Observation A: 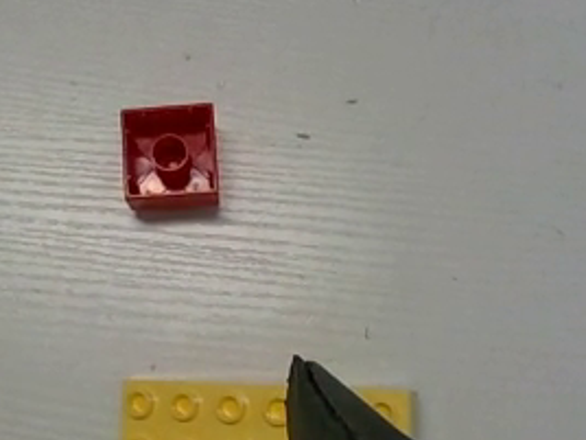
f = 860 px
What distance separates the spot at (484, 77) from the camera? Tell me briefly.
It's roughly 32.5 cm from the lens.
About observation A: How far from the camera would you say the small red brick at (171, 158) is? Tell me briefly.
The depth is 29.9 cm.
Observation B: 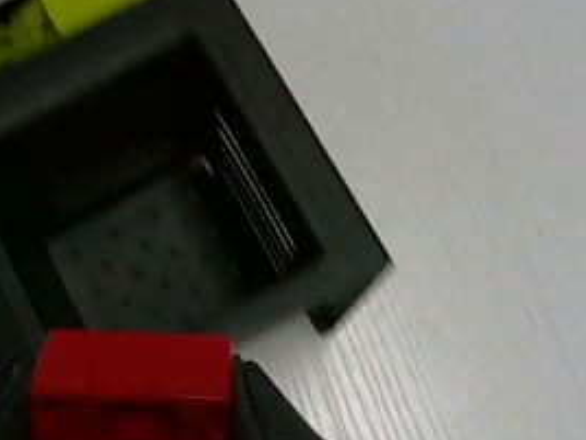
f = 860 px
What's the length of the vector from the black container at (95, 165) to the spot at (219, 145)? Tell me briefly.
It's about 4.4 cm.
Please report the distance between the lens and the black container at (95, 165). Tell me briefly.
29.4 cm or so.
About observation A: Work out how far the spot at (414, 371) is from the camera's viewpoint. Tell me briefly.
About 30.1 cm from the camera.
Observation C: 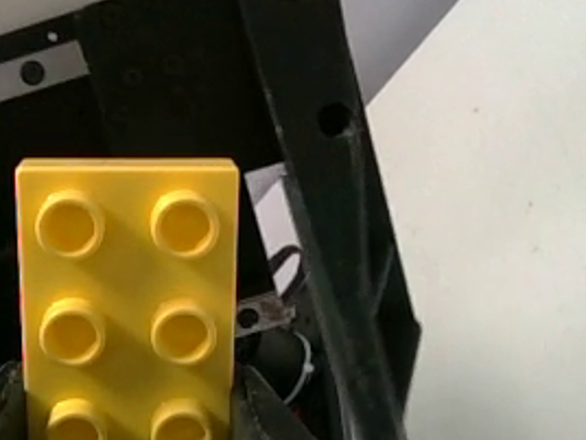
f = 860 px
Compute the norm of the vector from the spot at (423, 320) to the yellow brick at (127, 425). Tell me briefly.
The distance is about 51.0 cm.
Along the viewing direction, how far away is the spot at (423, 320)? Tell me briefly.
Somewhere near 62.5 cm.
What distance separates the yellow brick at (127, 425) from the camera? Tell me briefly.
Its depth is about 13.0 cm.
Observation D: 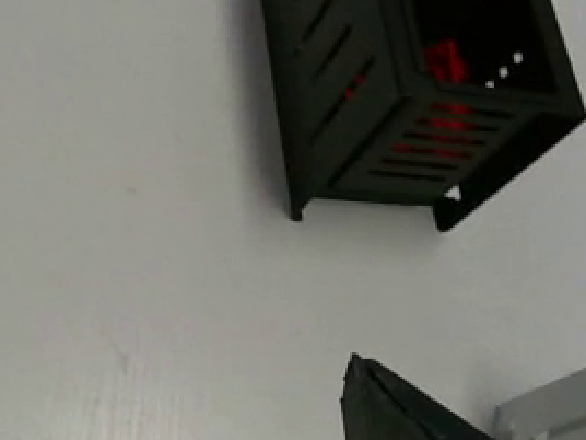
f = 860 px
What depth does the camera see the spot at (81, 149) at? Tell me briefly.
Its depth is about 48.3 cm.
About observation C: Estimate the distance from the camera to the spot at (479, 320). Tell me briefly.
It's roughly 57.3 cm from the lens.
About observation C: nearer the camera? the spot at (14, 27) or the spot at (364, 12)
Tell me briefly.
That's the spot at (14, 27).
